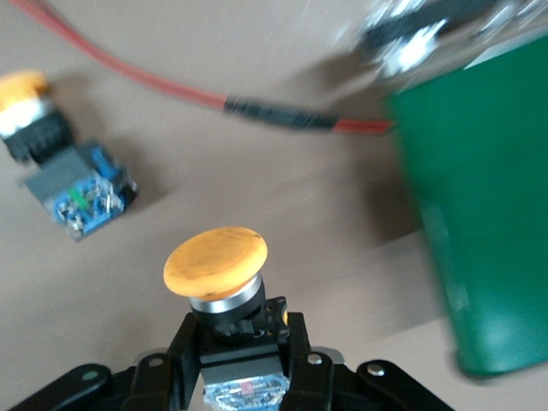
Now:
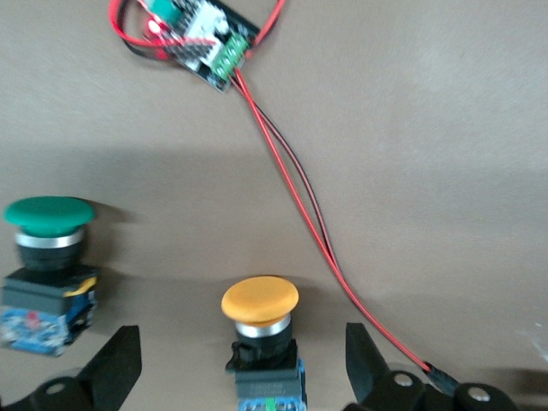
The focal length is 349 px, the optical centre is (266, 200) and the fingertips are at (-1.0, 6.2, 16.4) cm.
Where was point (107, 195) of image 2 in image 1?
out of view
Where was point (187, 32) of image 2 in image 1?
out of view
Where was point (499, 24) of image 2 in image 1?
out of view
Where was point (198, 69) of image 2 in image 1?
out of view
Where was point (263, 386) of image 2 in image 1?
[54, 178]
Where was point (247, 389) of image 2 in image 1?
[42, 187]
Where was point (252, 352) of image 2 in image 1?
[25, 148]
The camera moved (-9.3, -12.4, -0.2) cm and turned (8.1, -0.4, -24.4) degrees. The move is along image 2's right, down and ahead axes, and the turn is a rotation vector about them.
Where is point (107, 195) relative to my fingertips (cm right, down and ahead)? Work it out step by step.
Same point in image 1: out of view, so can't triangulate
Depth ≈ 19.2 cm
Right of the camera = (x − centre x) × depth / focal length = (107 − 266) × 19.2 / 349 = -8.7 cm
Down from the camera = (y − centre y) × depth / focal length = (195 − 200) × 19.2 / 349 = -0.3 cm
Offset = (right, down, depth) − fingertips = (-8.7, -0.3, 19.2) − (-1.0, 6.2, 16.4) = (-7.7, -6.5, 2.8) cm
Between the fingers? no
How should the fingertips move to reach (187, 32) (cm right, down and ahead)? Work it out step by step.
Same point in image 1: out of view, so can't triangulate
Depth ≈ 16.4 cm
Right of the camera = (x − centre x) × depth / focal length = (187 − 266) × 16.4 / 349 = -3.7 cm
Down from the camera = (y − centre y) × depth / focal length = (32 − 200) × 16.4 / 349 = -7.9 cm
Offset = (right, down, depth) − fingertips = (-3.7, -7.9, 16.4) − (-1.0, 6.2, 16.4) = (-2.7, -14.1, 0.0) cm
Between the fingers? no
